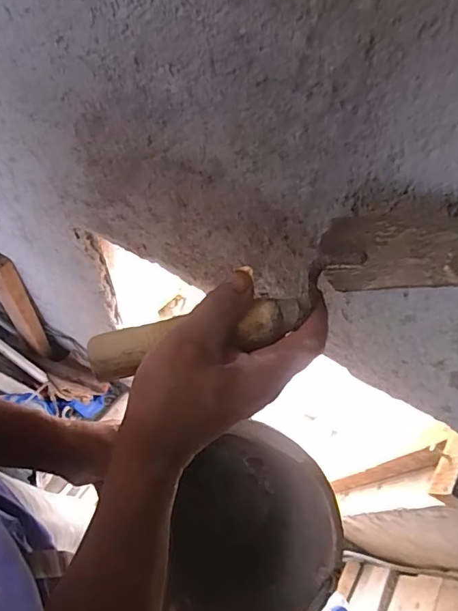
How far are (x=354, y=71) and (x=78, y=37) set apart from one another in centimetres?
19.6

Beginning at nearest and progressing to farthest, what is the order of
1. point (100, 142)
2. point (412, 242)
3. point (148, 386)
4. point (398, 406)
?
point (148, 386) < point (412, 242) < point (100, 142) < point (398, 406)

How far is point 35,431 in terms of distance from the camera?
0.454 meters

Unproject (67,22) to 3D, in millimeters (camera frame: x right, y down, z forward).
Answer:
(-113, -195, 331)

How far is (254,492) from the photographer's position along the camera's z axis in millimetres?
702

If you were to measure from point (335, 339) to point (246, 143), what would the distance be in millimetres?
242

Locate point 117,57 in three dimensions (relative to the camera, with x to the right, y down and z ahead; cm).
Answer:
(-7.9, -17.2, 33.8)

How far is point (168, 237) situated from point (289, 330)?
251 millimetres

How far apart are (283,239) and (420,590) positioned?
2.634ft

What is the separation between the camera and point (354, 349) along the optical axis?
1.688 ft

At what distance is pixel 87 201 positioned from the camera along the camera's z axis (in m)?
0.543

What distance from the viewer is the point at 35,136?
0.483 meters

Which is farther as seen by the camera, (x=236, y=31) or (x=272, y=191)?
(x=272, y=191)

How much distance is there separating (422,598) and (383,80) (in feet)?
3.046

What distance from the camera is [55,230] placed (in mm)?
665

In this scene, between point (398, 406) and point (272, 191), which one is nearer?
point (272, 191)

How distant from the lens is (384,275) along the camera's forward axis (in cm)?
34.1

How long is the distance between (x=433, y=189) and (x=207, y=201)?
0.185 metres

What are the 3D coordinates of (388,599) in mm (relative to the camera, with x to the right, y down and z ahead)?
(310, 586, 1014)

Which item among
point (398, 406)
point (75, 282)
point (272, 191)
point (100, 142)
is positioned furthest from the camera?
point (398, 406)

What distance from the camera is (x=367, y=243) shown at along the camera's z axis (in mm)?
311

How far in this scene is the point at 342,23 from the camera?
0.250 metres
